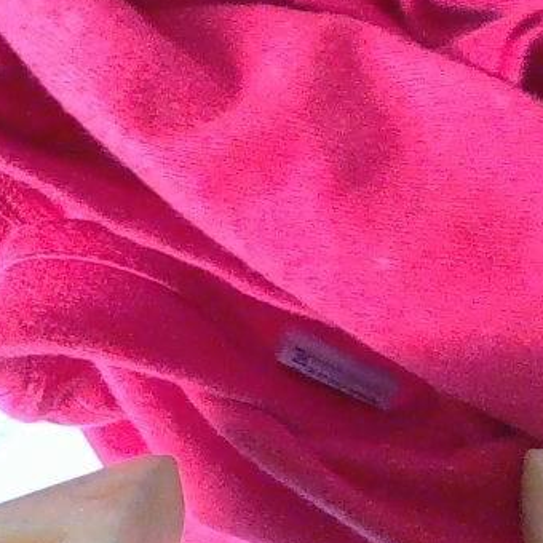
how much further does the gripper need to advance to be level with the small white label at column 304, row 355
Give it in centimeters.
0.9 cm
